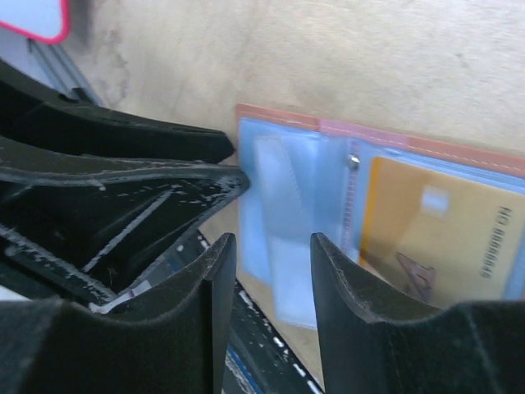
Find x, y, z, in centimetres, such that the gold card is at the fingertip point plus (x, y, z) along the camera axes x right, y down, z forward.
[6.1, -0.8, -2.5]
